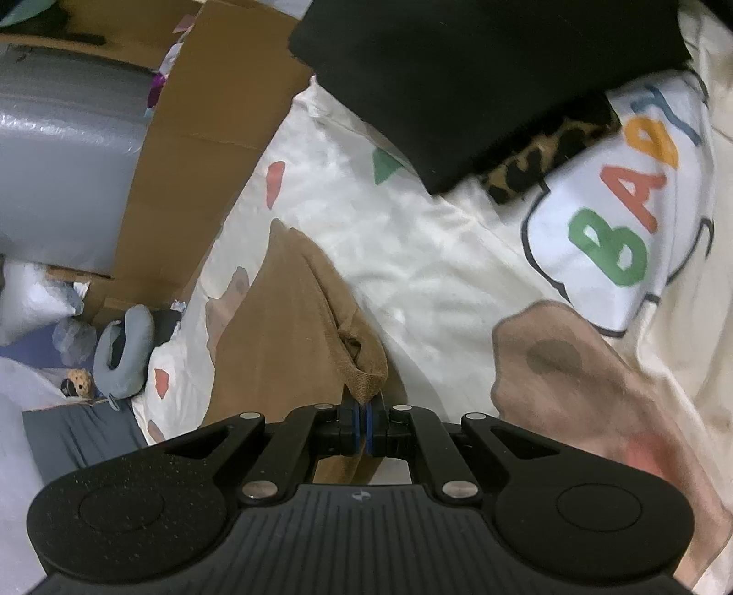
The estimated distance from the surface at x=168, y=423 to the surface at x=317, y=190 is 645 millimetres.
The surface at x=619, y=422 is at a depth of 123 millimetres.
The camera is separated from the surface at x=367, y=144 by 290 millimetres.
